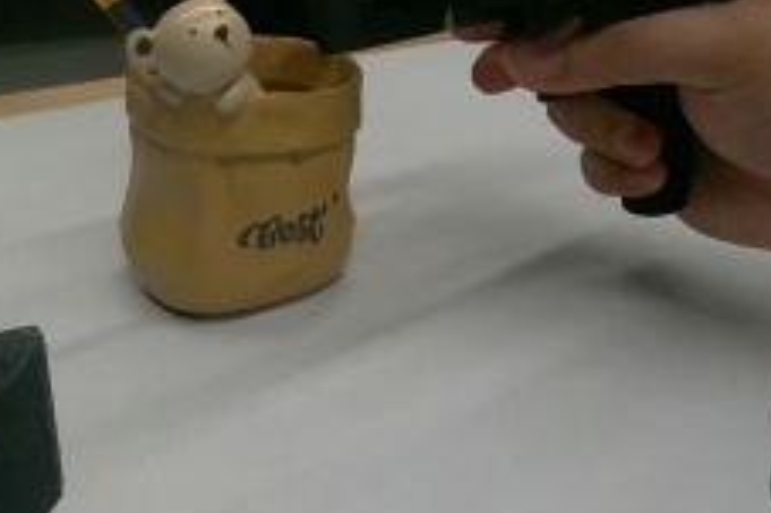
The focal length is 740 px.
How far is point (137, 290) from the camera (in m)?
0.27
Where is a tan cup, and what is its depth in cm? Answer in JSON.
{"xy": [236, 205], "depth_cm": 23.2}
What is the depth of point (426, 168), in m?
0.38
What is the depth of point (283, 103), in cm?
22.2
